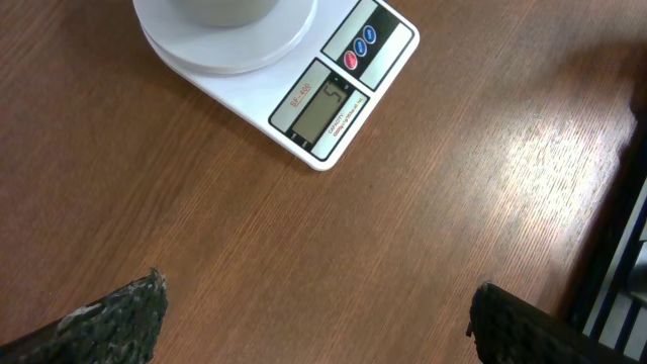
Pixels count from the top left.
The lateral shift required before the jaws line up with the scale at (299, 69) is 2 centimeters left.
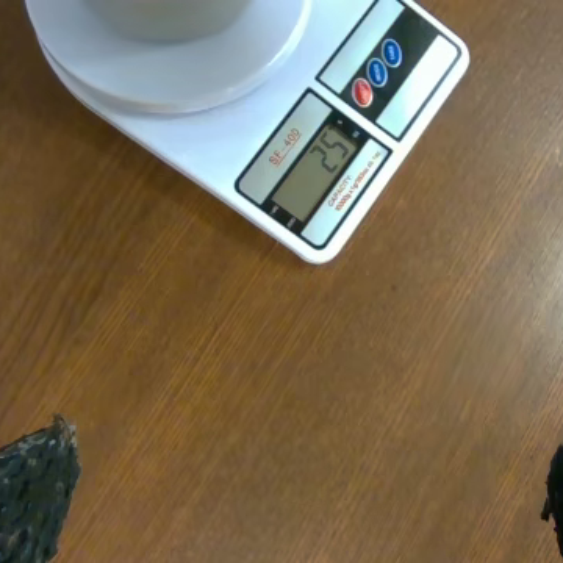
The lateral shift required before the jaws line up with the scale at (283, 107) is 2 centimeters left.
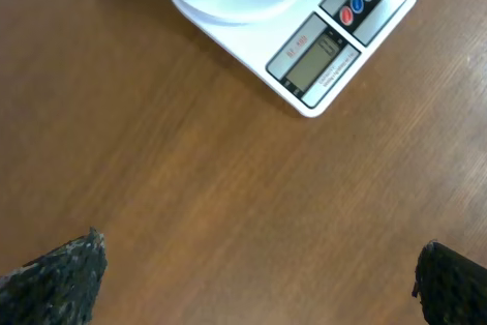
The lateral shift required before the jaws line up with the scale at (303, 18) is 3 centimeters right.
